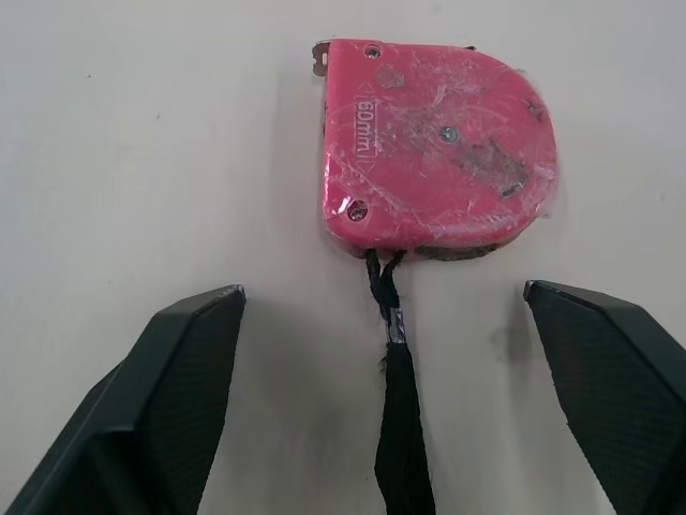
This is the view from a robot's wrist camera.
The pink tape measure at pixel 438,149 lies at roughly 10 cm from the camera.
